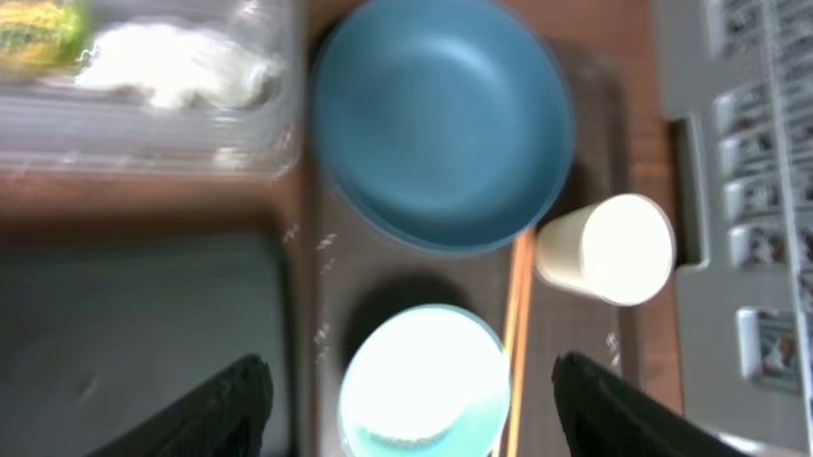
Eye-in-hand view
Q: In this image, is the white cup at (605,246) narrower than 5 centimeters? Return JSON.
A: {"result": false}
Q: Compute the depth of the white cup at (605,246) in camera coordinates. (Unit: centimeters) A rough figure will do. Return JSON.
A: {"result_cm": 28}
